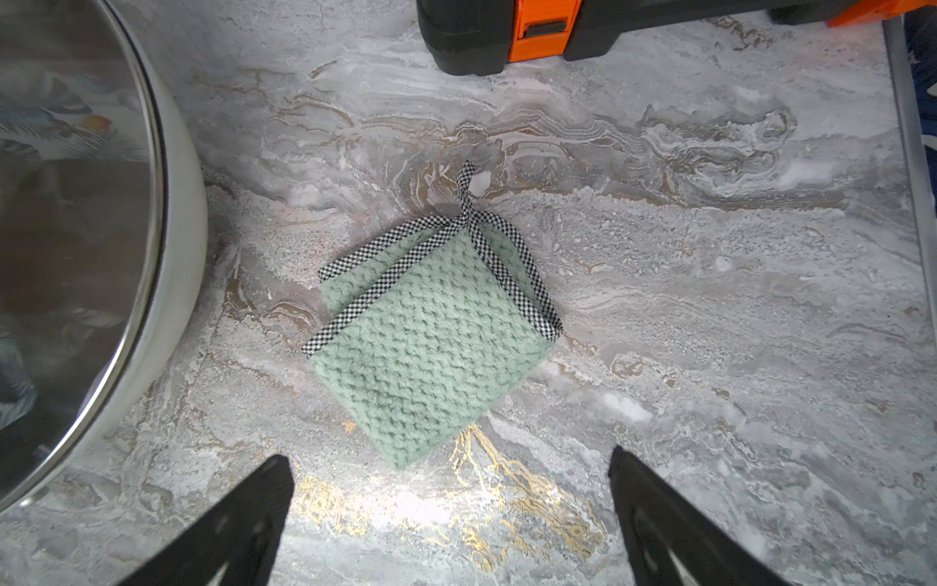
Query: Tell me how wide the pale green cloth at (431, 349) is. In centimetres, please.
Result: I'd put it at 15.6cm.
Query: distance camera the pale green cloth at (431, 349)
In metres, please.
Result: The camera is 0.218m from the pale green cloth at (431, 349).
